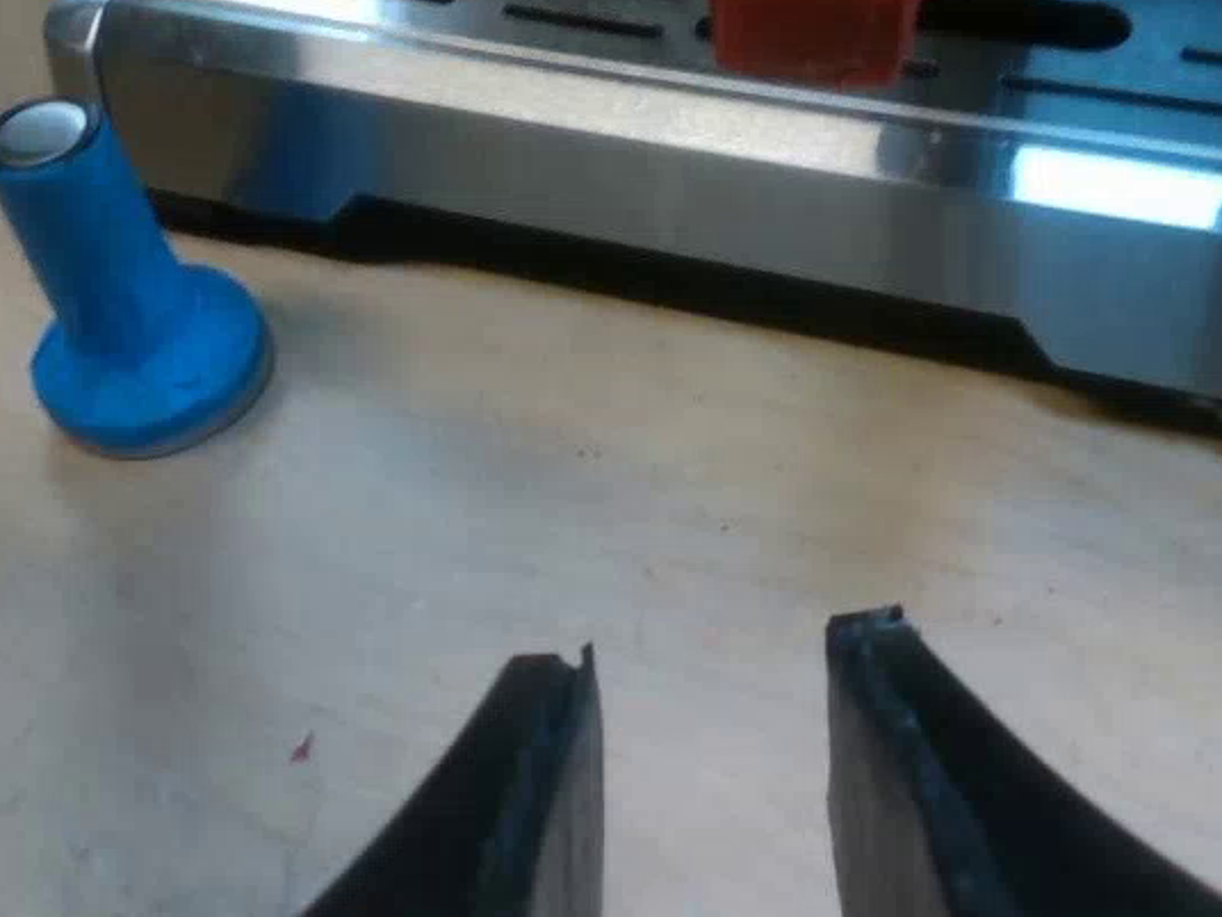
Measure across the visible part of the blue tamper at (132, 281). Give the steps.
Actual span: about 7.6 cm
Endpoints: (89, 105), (175, 453)
Span in pixels = sqrt((175 - 89)^2 + (453 - 105)^2) = 358 px
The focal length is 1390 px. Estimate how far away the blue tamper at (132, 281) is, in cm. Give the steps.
Depth = focal length * actual span / span in pixels = 1390 * 7.6 / 358 = 29.5 cm
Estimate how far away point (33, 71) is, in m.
0.371
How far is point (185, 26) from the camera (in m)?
0.317
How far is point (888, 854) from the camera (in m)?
0.092
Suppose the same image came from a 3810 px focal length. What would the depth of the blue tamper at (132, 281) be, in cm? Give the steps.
Depth = focal length * actual span / span in pixels = 3810 * 7.6 / 358 = 80.9 cm
